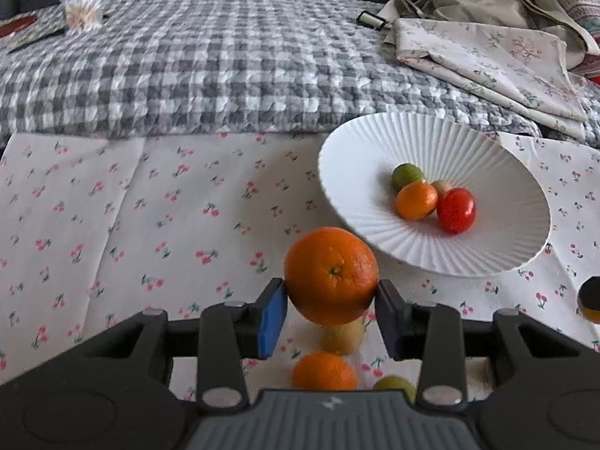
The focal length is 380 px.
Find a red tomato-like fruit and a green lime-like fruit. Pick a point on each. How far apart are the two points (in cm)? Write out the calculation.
Red tomato-like fruit: at (456, 209), depth ≈ 30.2 cm
Green lime-like fruit: at (407, 176), depth ≈ 33.5 cm
Offset across the image ≈ 4.6 cm
Depth offset = 33.5 - 30.2 = 3.3 cm
Total distance = sqrt(offset across the image^2 + depth offset^2) = sqrt(4.6^2 + 3.3^2) = 5.7 cm
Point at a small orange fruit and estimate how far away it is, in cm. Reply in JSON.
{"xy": [416, 201], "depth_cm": 30.8}
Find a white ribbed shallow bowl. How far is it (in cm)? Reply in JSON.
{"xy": [488, 163], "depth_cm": 36.7}
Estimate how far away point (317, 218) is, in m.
0.317
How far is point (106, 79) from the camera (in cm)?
35.6
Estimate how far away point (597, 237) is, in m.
0.338
